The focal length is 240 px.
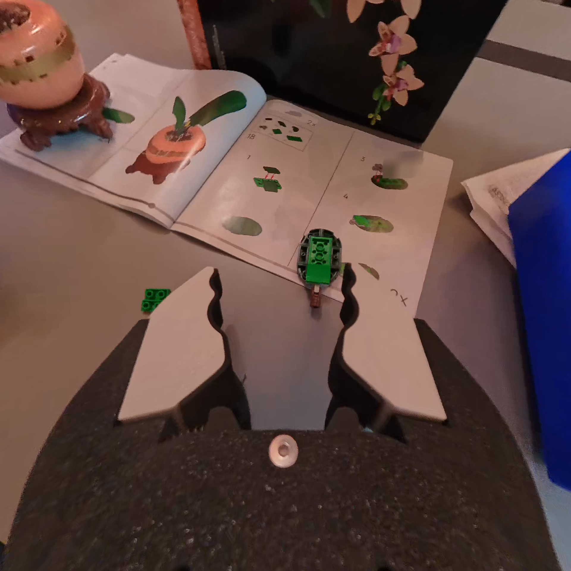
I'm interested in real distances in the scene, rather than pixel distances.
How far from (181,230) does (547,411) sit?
0.26m

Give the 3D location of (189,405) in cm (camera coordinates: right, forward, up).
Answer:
(-2.5, 6.2, -3.1)

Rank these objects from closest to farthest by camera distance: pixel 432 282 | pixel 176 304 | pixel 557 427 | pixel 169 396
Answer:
pixel 169 396 < pixel 176 304 < pixel 557 427 < pixel 432 282

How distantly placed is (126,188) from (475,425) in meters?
0.26

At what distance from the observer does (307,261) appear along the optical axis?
0.578ft

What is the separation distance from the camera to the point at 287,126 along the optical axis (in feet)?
0.77

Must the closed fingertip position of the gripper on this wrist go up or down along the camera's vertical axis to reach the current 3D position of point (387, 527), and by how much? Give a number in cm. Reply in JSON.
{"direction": "down", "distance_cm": 5.1}

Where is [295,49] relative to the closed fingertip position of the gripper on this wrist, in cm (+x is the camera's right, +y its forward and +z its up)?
(1.0, 6.8, 19.8)

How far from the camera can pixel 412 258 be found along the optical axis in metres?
0.18

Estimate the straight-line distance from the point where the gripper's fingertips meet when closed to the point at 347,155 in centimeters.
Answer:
15.0

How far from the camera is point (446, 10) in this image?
0.511ft

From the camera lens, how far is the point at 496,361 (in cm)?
15.7

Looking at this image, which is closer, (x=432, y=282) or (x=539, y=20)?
(x=432, y=282)

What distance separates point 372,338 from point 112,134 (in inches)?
11.34

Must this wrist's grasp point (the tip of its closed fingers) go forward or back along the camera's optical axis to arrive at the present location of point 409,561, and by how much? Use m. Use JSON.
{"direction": "back", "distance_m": 0.106}

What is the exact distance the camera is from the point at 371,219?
7.80 inches

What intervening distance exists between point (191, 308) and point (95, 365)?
0.366 feet

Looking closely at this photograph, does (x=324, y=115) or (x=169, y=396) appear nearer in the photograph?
(x=169, y=396)

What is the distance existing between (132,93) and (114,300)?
23.2cm

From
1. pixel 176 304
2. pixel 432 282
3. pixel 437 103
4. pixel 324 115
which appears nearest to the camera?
pixel 176 304

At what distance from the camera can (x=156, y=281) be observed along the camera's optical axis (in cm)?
17.5

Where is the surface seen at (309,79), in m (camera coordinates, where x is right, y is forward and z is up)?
(0.022, 0.227, 0.195)

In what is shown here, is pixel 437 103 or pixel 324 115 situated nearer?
pixel 437 103

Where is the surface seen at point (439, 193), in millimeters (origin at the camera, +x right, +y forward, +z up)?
(134, 209, 80)

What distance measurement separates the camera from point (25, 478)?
0.13m

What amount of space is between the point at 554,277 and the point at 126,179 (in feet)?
1.03

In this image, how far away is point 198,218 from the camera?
0.19 meters
